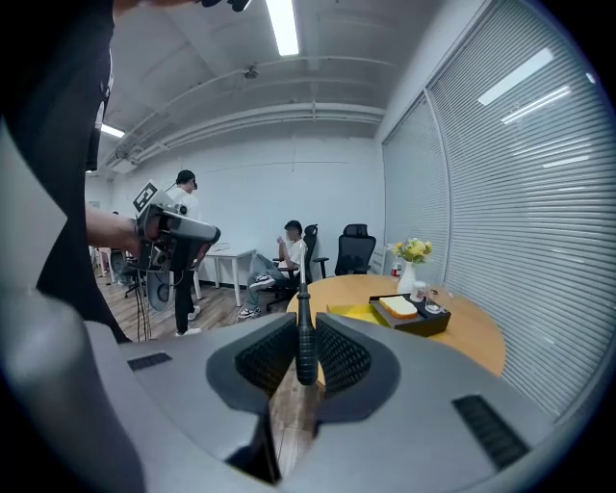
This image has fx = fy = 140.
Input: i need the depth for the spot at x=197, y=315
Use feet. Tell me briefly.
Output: Close to 5 ft.
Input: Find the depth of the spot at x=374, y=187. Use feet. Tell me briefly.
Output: The camera is 7 ft from the spot at x=374, y=187.
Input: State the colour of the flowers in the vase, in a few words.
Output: Mostly yellow
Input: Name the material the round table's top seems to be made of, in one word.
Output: Wood
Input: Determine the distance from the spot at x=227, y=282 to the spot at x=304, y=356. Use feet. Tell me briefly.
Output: Estimated: 9 ft.
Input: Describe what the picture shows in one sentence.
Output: A gripper holds a thin dark-handled tool in an office-like room, with a round table bearing a tray of bread and a vase of flowers, and people in the background.
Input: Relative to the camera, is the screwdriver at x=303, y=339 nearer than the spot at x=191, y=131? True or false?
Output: true
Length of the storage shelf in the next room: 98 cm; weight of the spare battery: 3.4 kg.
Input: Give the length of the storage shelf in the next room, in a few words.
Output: 98 cm
